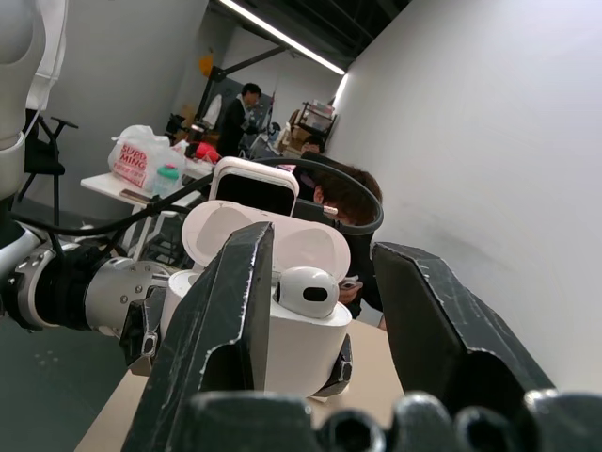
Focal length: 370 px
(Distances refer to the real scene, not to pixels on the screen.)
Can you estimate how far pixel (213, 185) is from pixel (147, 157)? 141.5 cm
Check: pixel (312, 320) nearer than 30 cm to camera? Yes
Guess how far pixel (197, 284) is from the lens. 6.9 cm
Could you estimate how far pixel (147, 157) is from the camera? 147.2 cm
